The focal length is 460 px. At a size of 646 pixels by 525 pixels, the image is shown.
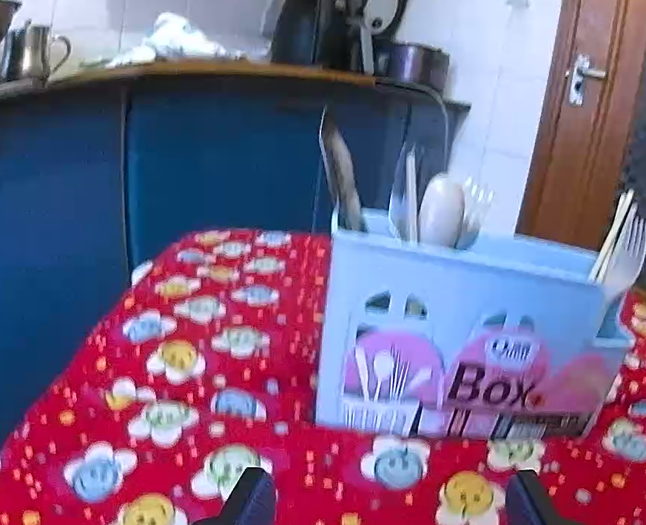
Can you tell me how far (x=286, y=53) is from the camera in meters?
1.208

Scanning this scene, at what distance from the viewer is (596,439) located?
241 millimetres

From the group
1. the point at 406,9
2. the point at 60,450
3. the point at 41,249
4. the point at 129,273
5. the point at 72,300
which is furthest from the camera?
the point at 406,9

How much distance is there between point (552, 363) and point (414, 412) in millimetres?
83

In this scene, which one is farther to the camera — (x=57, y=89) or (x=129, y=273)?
(x=129, y=273)

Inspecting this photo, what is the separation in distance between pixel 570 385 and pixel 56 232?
61.1cm

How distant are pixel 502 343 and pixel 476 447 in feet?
0.217

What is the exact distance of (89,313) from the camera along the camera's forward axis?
625 mm

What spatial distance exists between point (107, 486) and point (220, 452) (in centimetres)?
6.5

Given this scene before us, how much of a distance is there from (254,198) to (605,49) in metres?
1.196

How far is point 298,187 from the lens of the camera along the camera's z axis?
3.159 ft

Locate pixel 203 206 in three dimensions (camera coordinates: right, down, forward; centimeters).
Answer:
(-20.5, -10.1, 76.4)

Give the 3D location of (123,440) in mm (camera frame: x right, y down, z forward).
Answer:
(-115, 92, 225)

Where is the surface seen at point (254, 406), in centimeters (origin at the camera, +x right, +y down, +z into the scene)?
(-4.6, 8.9, 28.0)

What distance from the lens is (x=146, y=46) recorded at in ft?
2.282

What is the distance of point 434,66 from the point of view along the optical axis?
1.384 meters

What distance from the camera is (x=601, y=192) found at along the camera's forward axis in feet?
4.211

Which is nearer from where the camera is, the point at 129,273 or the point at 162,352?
the point at 162,352

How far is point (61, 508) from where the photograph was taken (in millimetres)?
175

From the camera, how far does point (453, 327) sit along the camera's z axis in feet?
0.729

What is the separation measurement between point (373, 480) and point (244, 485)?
5.15 inches

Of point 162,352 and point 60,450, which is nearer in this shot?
point 60,450

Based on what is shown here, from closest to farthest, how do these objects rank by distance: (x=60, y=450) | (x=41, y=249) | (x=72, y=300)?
(x=60, y=450) < (x=41, y=249) < (x=72, y=300)
